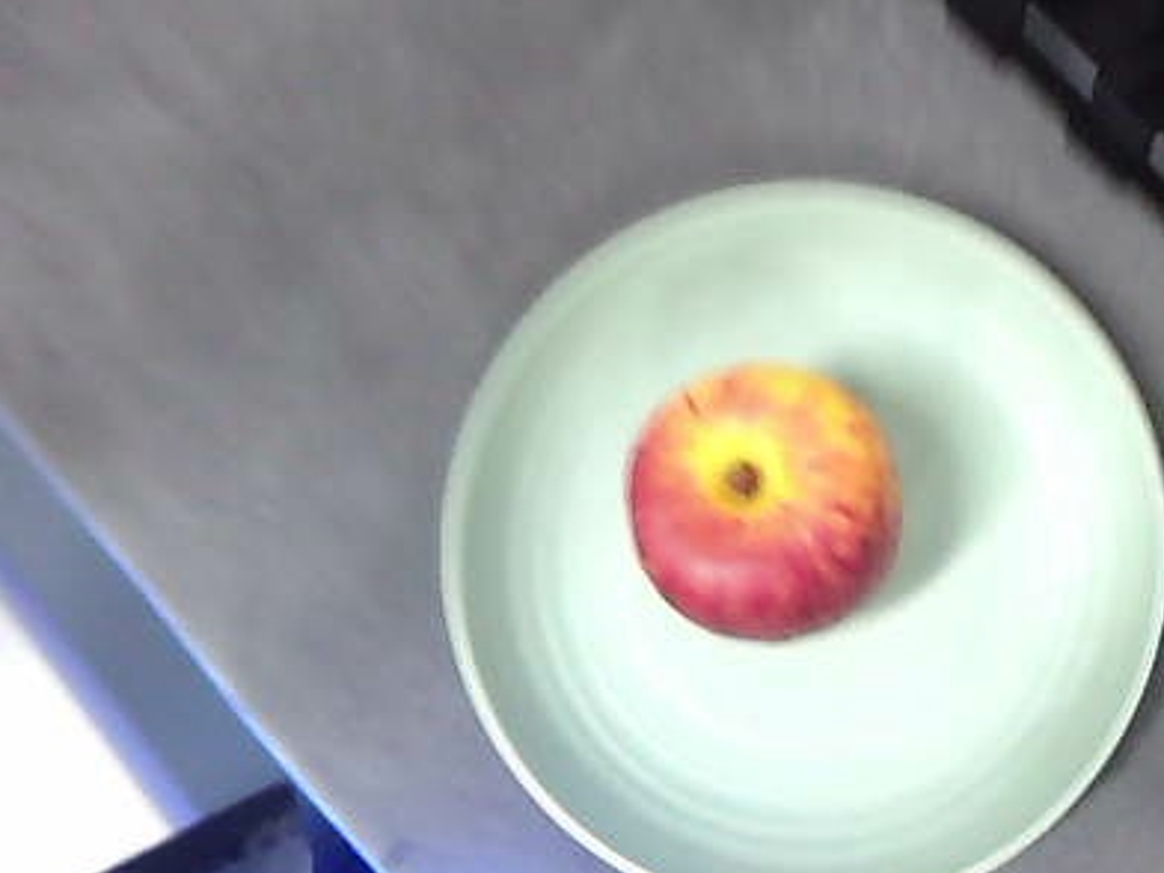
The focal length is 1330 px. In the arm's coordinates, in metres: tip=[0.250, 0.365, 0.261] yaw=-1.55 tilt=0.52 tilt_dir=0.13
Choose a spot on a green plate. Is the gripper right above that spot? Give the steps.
Green plate: at (850, 770)
Spot straight below the gripper: (830, 781)
Offset right in the image ≈ 0.006 m
Offset up in the image ≈ 0.004 m
Image right, in the arm's axes = (cos(yaw), sin(yaw)) = (cos(-1.55), sin(-1.55)) = (0.021, -1.000)
Image up, in the arm's axes = (-sin(yaw), cos(yaw)) = (1.000, 0.021)
Move = offset right · image right + offset up · image up = 0.006 · (0.021, -1.000) + 0.004 · (1.000, 0.021) = (0.004, -0.006) m
New position = tip + move = (0.250, 0.365) + (0.004, -0.006) = (0.254, 0.359) m
Distance to move = √(0.004² + (-0.006)²) = 0.007 m
Lined up (within 0.02 m)? 0.007 < 0.02, so yes
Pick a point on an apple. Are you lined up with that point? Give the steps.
Apple: at (764, 479)
Spot straight below the gripper: (830, 781)
Offset right in the image ≈ -0.014 m
Offset up in the image ≈ 0.073 m
Image right, in the arm's axes = (cos(yaw), sin(yaw)) = (cos(-1.55), sin(-1.55)) = (0.021, -1.000)
Image up, in the arm's axes = (-sin(yaw), cos(yaw)) = (1.000, 0.021)
Move = offset right · image right + offset up · image up = -0.014 · (0.021, -1.000) + 0.073 · (1.000, 0.021) = (0.073, 0.016) m
New position = tip + move = (0.250, 0.365) + (0.073, 0.016) = (0.323, 0.381) m
Distance to move = √(0.073² + 0.016²) = 0.075 m
Lined up (within 0.02 m)? 0.075 ≥ 0.02, so no
